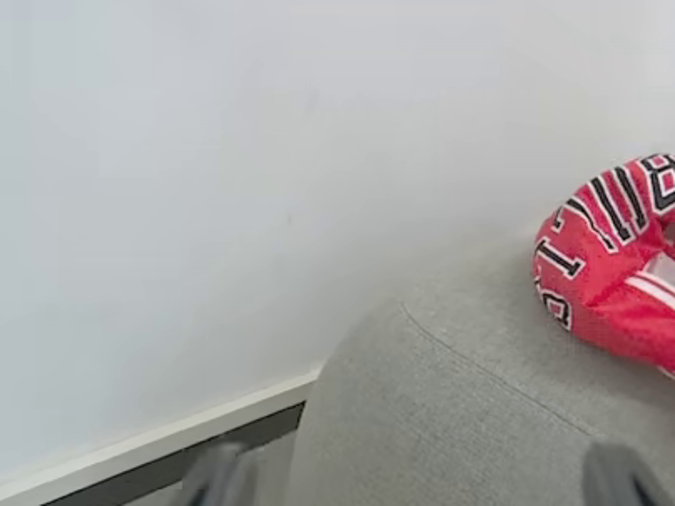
The point at column 236, row 72 sits 65 centimetres from the camera.
Relative to the camera, the point at column 375, row 279 sits at a depth of 89 centimetres.
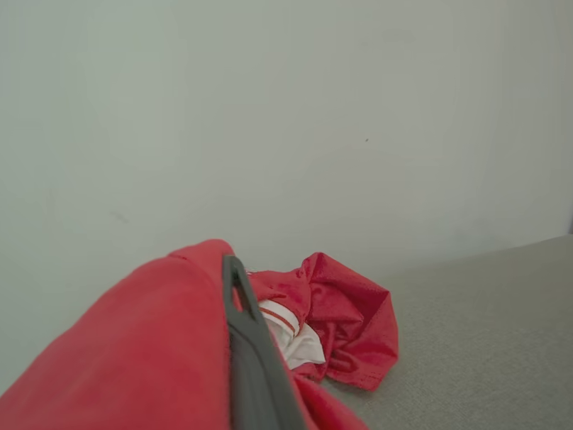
The point at column 184, row 145 sits 62 centimetres from the camera.
Relative to the camera, the point at column 267, row 56 sits at a depth of 65 centimetres.
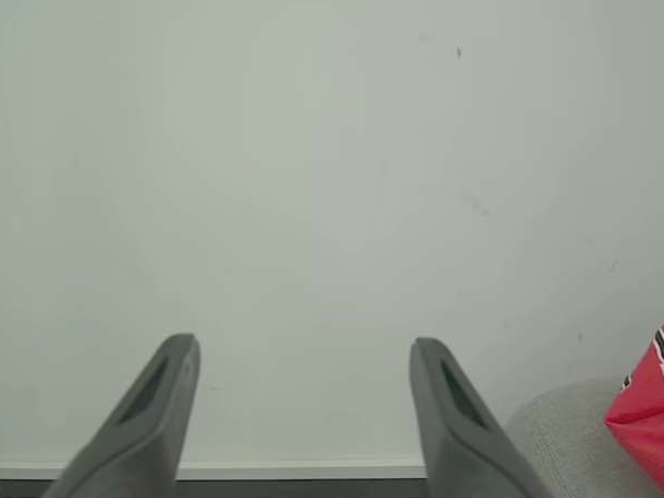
The point at column 73, row 85 sits 62 centimetres from the camera.
Relative to the camera, the point at column 402, row 171 sits at a depth of 62 centimetres.
